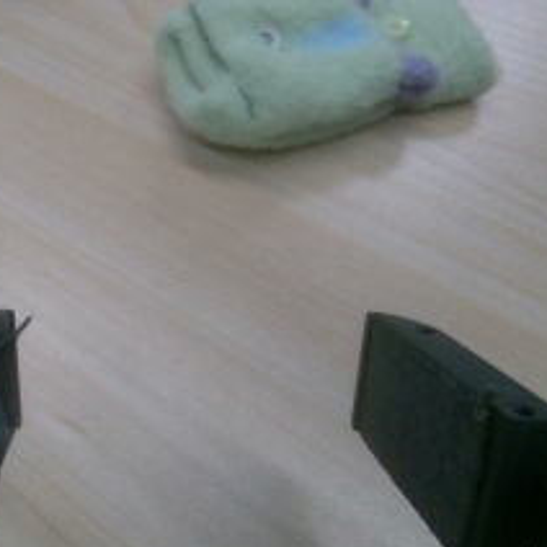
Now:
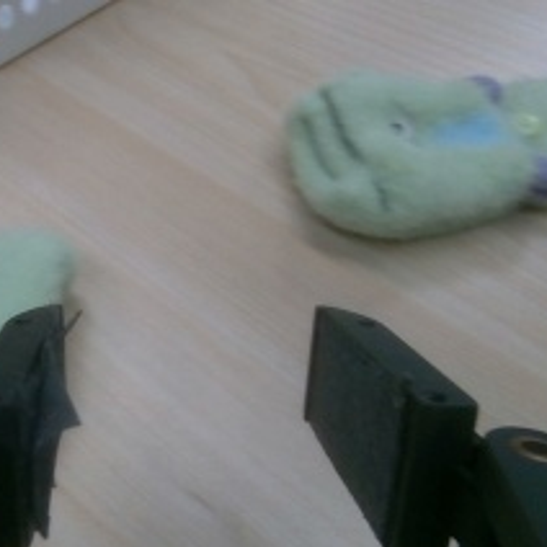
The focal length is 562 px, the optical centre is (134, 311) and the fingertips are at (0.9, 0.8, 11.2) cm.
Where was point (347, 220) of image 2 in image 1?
[217, 132]
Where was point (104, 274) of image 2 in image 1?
out of view
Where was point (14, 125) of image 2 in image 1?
out of view
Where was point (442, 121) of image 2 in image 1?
[310, 26]
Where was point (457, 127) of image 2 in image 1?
[326, 32]
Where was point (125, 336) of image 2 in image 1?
out of view
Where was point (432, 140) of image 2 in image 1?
[299, 46]
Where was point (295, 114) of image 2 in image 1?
[164, 32]
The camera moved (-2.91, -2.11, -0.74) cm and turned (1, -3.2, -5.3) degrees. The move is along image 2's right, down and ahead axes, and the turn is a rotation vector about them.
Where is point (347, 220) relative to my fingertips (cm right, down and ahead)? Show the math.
In image 1: (217, 132)
Lens distortion: small
With the camera's turn undone = (217, 132) rotated by (-1, 3.2, 5.3) degrees = (265, 151)
Shift in x = 265 - 347 = -82 px
Pixels from centre = 265 - 134 = 131 px
Depth = (focal length · move right - pixels from centre · move ahead) / shift = (562 · (-2.91) - 131 · (-0.74)) / (-82) = (-1635.42 - (-96.94)) / (-82) = -1538.48 / (-82) = 18.8 cm
Right of the camera = (x - centre x) · depth / focal length = (347 - 134) · 18.8 / 562 = 7.1 cm
Down from the camera = (y - centre y) · depth / focal length = (220 - 311) · 18.8 / 562 = -3.0 cm
From the fingertips = (right, down, depth) - fingertips = (7.1, -3.0, 18.8) - (0.9, 0.8, 11.2) = (6.2, -3.8, 7.6) cm
Between the fingers? no
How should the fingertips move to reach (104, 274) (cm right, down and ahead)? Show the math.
In image 1: out of view, so can't triangulate
Estimated depth ≈ 19.3 cm
Right of the camera = (x - centre x) · depth / focal length = (104 - 134) · 19.3 / 562 = -1.0 cm
Down from the camera = (y - centre y) · depth / focal length = (274 - 311) · 19.3 / 562 = -1.3 cm
From the fingertips = (right, down, depth) - fingertips = (-1.0, -1.3, 19.3) - (0.9, 0.8, 11.2) = (-1.9, -2.1, 8.1) cm
Between the fingers? no
